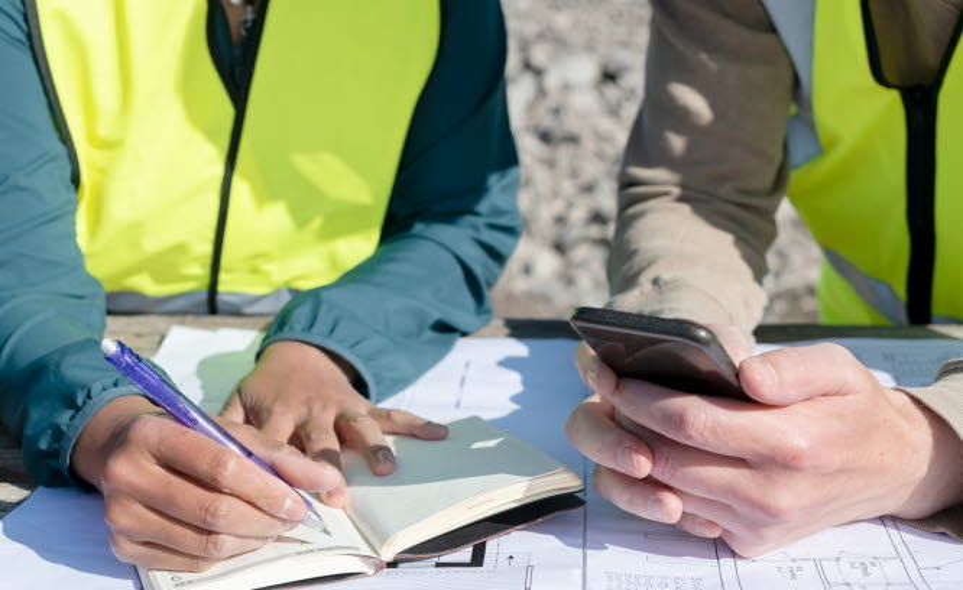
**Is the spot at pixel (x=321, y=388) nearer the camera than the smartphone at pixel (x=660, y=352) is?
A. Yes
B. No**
B

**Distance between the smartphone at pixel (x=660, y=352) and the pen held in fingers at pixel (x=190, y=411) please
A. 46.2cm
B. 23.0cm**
B

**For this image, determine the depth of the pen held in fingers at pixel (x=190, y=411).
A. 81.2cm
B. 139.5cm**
A

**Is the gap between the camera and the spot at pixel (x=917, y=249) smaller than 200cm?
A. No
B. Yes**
B

